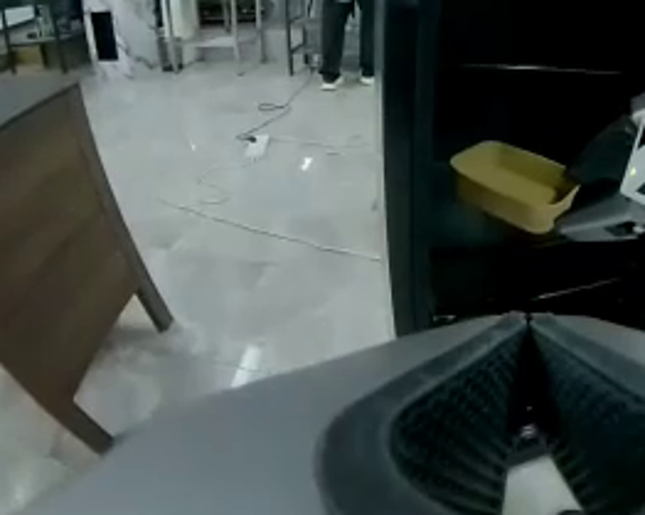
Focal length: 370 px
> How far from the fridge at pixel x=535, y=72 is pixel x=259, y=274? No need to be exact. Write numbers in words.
One hundred twenty-two centimetres.
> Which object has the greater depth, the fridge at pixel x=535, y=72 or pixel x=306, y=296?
Pixel x=306, y=296.
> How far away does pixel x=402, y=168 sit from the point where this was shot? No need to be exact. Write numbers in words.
Twenty-six centimetres.
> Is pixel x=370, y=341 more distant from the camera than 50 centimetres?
Yes.
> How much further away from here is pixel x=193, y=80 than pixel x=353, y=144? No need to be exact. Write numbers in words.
One hundred eight centimetres.
